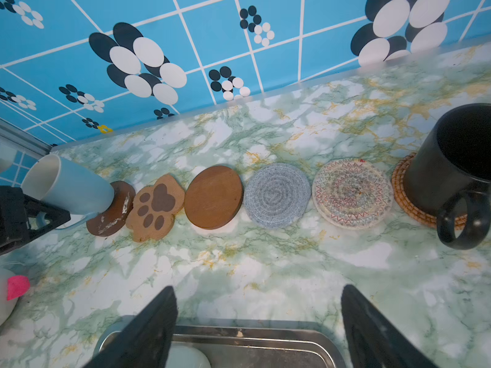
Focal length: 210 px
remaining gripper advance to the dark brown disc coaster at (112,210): 0.282 m
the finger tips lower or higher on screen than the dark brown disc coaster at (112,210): lower
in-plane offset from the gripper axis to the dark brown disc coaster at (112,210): left: 0.287 m and down: 0.150 m
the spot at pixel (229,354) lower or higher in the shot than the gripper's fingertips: lower
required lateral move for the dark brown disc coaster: left
